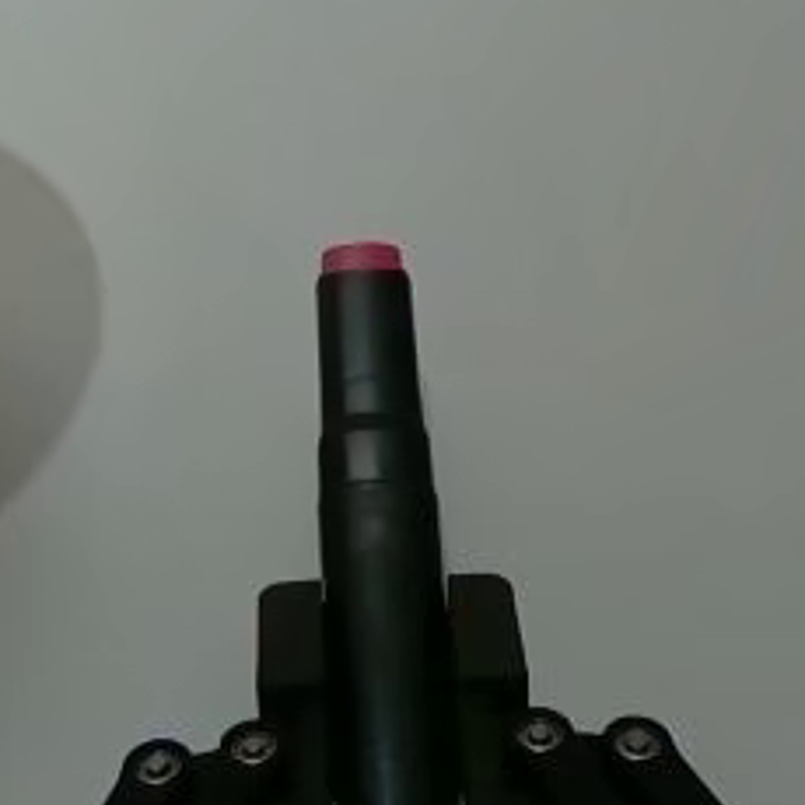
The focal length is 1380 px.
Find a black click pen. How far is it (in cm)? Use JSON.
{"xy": [397, 782], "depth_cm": 15.4}
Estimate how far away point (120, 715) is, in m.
0.21
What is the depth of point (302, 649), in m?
0.16
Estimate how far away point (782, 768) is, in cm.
21.0
